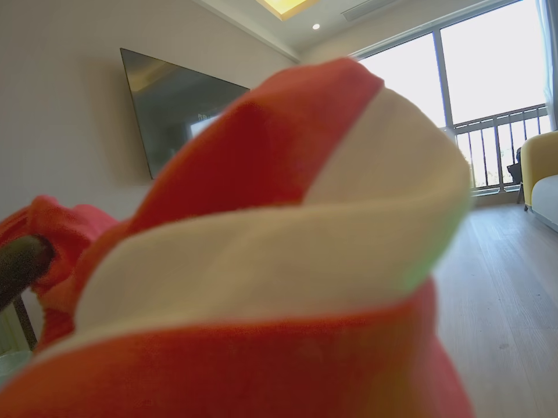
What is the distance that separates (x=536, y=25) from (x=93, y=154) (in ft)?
11.717

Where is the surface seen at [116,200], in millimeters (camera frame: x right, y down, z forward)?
(-844, -47, 1472)

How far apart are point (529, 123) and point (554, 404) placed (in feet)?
9.191

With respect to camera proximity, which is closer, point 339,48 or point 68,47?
point 68,47

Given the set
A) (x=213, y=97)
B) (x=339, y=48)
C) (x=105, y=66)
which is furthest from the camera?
(x=339, y=48)

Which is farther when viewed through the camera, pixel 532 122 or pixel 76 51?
pixel 532 122

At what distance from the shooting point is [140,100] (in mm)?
1550

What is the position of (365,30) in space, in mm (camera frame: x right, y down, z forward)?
(909, -1877, 2992)

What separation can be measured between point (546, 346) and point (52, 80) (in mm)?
2227

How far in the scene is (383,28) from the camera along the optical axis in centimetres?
290.5

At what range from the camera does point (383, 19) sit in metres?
2.888

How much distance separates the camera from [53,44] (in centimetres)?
130.7

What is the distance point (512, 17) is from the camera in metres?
2.501

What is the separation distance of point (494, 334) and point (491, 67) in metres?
2.716

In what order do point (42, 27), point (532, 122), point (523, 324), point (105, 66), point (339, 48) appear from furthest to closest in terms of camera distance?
point (339, 48)
point (532, 122)
point (105, 66)
point (42, 27)
point (523, 324)

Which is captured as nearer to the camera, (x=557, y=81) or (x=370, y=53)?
(x=557, y=81)

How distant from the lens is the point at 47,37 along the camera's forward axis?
50.86 inches

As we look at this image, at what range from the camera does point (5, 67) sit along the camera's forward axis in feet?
3.747

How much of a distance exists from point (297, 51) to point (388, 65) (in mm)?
1058

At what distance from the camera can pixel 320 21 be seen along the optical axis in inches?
114.64

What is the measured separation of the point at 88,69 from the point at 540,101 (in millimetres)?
3515

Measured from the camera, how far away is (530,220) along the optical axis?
214.7 centimetres

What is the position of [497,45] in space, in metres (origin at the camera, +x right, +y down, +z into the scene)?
(2.023, -1.512, 2.602)
